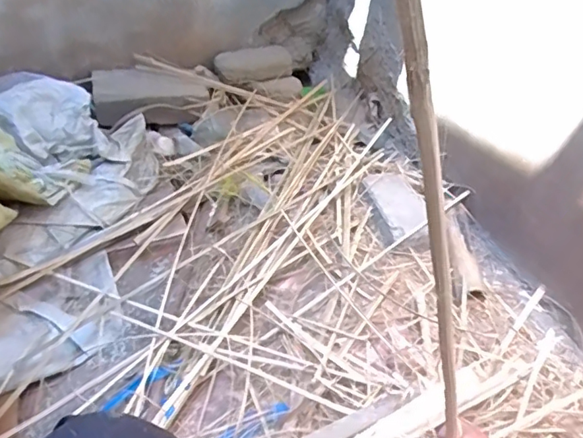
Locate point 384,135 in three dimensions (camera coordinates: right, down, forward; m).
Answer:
(0.234, -0.209, 1.313)

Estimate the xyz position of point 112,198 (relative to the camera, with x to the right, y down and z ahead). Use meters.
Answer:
(-0.373, -0.042, 1.090)

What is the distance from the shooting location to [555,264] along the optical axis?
946mm

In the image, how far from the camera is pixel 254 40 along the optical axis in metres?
1.425

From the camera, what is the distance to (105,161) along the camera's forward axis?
44.39 inches

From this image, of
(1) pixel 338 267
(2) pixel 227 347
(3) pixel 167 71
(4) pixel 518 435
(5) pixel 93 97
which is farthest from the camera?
(3) pixel 167 71

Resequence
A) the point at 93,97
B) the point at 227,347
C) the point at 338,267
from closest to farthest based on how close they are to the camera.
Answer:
1. the point at 227,347
2. the point at 338,267
3. the point at 93,97

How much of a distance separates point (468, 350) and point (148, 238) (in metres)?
0.637

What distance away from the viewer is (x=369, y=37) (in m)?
1.304

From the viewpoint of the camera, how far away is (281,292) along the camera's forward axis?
3.335 ft

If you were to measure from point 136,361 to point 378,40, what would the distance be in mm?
910

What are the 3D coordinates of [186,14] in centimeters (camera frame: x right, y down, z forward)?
(-26.8, -52.2, 133.4)

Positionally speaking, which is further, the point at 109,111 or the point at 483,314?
the point at 109,111

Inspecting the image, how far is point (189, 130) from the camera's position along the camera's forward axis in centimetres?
130.0

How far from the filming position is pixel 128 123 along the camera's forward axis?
3.943 feet

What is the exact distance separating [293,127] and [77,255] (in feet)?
1.985

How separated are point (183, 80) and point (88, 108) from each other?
268 millimetres

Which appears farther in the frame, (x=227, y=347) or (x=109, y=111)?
(x=109, y=111)

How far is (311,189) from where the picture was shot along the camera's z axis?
1.175m

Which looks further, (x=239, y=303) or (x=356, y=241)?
(x=356, y=241)

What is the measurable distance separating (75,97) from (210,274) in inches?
20.36

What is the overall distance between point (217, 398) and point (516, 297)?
23.51 inches

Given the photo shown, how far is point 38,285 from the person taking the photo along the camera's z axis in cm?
95.0
